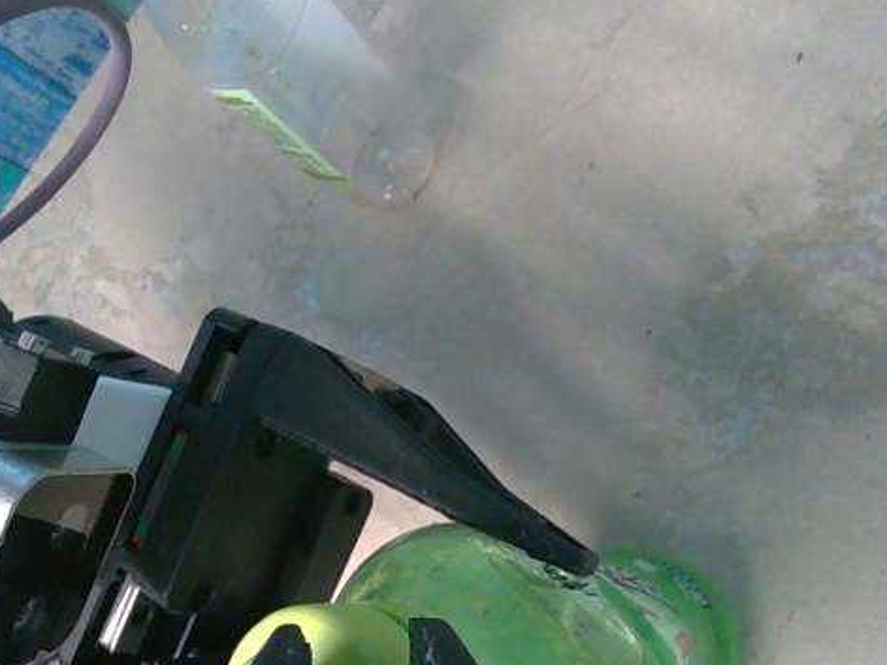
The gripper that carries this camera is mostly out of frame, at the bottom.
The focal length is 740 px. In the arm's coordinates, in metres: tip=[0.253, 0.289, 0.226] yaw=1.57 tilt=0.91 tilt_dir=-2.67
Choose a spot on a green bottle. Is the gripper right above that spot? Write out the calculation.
Green bottle: pixel (611, 664)
Going straight down, the gripper lands at: (367, 661)
Offset right in the picture ≈ 0.014 m
Offset up in the picture ≈ -0.003 m
Picture right, in the arm's axes = (cos(yaw), sin(yaw)) = (cos(1.57), sin(1.57)) = (0.001, 1.000)
Picture up, in the arm's axes = (-sin(yaw), cos(yaw)) = (-1.000, 0.001)
Move = offset right · picture right + offset up · picture up = 0.014 · (0.001, 1.000) + (-0.003) · (-1.000, 0.001) = (0.003, 0.014) m
Goal = tip + move = (0.253, 0.289) + (0.003, 0.014) = (0.256, 0.303) m
Distance to move = √(0.003² + 0.014²) = 0.014 m
Lined up (within 0.02 m)? 0.014 < 0.02, so yes
